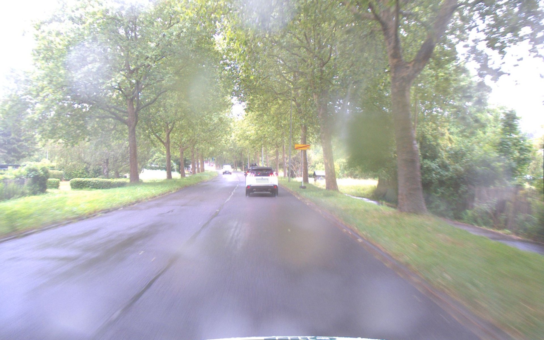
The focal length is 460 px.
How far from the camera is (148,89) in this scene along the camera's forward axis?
36.6 m

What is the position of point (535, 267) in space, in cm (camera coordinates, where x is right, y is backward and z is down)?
(379, -669, 140)

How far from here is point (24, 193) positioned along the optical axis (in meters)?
37.6

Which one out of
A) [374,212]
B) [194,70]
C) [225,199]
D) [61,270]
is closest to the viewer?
[61,270]

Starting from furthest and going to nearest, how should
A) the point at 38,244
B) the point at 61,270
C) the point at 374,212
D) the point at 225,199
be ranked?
the point at 225,199, the point at 374,212, the point at 38,244, the point at 61,270

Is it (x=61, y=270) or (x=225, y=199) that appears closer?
(x=61, y=270)

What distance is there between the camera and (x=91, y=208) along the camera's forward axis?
15208 mm

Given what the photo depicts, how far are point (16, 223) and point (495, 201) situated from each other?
19567mm

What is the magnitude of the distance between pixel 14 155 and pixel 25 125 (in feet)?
196

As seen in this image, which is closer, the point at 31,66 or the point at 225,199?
the point at 225,199

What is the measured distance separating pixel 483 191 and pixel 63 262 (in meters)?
20.5

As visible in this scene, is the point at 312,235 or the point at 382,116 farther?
the point at 382,116

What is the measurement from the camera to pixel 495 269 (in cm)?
616

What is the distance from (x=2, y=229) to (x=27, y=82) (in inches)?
898

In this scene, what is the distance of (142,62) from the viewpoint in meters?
27.8

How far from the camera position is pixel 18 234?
10156 mm

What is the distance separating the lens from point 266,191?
2406 centimetres

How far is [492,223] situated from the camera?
837 inches

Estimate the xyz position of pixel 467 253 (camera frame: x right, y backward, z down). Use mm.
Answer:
(3105, -7440, 1329)

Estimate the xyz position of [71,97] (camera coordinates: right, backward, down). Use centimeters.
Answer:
(-1405, -3133, -455)

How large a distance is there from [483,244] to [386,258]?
2.10 meters

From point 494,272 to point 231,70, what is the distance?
2862 cm

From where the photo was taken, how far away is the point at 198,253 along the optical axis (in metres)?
8.23
